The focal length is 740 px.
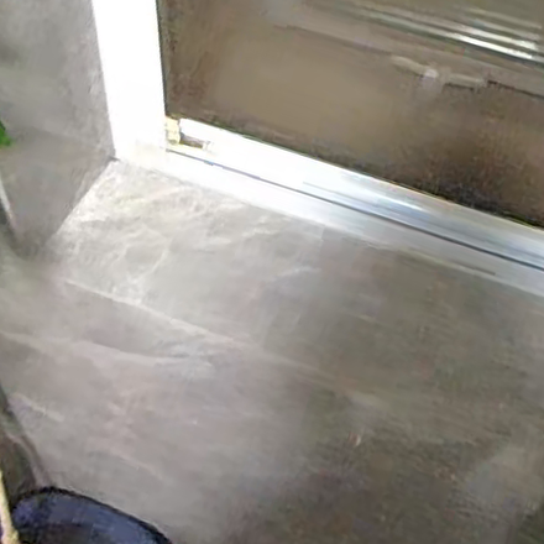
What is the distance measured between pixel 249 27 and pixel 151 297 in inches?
11.48

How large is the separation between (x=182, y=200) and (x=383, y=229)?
0.21 m

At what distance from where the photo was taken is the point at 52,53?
2.123 ft

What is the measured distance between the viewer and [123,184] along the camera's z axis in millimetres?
781

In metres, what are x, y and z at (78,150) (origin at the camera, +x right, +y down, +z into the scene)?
(-0.185, -0.118, 0.716)

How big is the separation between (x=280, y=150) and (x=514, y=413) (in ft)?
1.14

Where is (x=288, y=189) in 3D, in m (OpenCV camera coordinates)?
(0.017, -0.084, 0.744)

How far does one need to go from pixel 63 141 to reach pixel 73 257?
0.11m

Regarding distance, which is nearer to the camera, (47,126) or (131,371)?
(47,126)

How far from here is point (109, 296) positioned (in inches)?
27.95

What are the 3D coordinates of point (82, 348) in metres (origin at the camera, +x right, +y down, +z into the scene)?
(-0.193, 0.074, 0.793)

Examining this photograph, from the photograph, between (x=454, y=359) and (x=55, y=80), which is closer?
(x=55, y=80)

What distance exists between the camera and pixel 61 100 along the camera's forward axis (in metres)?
0.69

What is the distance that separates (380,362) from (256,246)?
7.54 inches

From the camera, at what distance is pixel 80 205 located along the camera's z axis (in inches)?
30.02

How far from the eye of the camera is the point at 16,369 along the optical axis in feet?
3.08

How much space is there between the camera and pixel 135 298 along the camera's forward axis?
711 millimetres

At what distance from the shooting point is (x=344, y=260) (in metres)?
0.77

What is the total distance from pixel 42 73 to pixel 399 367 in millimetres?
458

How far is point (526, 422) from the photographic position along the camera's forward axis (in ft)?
2.42
